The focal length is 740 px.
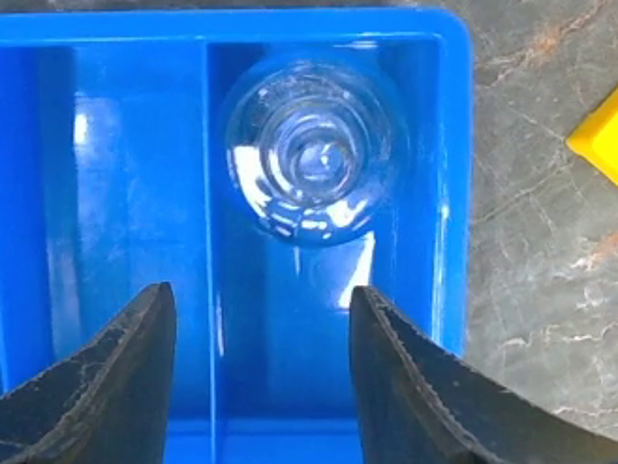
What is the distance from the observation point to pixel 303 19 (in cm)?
24.0

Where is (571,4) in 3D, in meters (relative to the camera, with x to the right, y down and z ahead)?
(0.116, -0.101, 0.326)

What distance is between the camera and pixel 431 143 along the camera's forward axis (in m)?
0.26

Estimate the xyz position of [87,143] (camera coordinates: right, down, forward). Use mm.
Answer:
(-100, -40, 326)

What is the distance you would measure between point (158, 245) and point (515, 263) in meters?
0.17

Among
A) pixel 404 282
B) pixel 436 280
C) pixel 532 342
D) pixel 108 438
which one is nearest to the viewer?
pixel 108 438

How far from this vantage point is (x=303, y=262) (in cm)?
34.5

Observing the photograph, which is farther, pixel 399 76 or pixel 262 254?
pixel 262 254

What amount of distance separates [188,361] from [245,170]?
117mm

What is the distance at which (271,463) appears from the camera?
32.2 cm

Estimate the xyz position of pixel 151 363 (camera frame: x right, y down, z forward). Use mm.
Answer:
(-25, 21, 117)

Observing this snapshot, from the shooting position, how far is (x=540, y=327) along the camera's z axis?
0.36m

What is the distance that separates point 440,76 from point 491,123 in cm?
9.6

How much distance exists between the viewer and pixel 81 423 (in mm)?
80

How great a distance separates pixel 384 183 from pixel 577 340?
14.7cm

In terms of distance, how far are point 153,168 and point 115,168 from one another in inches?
0.67

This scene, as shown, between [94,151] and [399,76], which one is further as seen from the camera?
[94,151]

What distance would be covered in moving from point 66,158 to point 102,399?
25.8 centimetres

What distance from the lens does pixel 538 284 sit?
1.166ft

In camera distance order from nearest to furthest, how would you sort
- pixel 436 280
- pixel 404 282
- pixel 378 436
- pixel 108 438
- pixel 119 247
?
pixel 108 438, pixel 378 436, pixel 436 280, pixel 404 282, pixel 119 247

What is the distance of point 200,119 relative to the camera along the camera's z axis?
0.33 m

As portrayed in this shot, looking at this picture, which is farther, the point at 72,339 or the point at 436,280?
the point at 72,339

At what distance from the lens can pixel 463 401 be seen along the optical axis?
3.52 inches
